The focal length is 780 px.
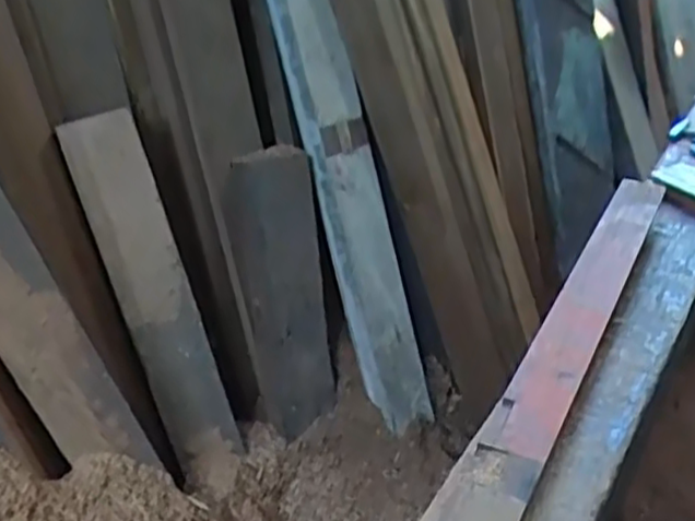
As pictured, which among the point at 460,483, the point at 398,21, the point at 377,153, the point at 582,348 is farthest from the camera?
the point at 377,153

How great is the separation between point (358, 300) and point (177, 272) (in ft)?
1.138

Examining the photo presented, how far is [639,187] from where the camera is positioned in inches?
58.78

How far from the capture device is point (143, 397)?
1.337 m

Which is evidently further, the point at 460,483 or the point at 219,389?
the point at 219,389

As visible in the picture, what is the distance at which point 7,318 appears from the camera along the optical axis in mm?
1091

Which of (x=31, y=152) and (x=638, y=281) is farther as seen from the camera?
(x=638, y=281)

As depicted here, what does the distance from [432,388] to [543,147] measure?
573mm

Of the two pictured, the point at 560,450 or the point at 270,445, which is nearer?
the point at 560,450

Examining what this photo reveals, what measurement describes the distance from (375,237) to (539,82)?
0.426m

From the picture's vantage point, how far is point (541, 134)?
5.480 feet

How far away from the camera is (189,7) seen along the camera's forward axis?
121.1 cm

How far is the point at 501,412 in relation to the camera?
0.975 m

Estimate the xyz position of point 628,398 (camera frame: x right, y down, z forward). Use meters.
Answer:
(0.380, 0.186, 1.049)

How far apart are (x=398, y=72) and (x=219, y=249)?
42.8 centimetres

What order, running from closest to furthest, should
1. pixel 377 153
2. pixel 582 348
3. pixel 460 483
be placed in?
pixel 460 483, pixel 582 348, pixel 377 153

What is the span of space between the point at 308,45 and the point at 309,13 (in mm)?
50

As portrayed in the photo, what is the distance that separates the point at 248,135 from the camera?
4.313 ft

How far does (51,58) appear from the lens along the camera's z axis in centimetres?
118.2

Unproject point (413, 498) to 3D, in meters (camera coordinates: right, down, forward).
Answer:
(0.121, 0.437, 1.435)

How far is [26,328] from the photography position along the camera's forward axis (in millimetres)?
1102

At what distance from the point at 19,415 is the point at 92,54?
54.7 cm

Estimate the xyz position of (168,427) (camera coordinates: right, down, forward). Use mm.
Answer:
(-307, 287, 1358)
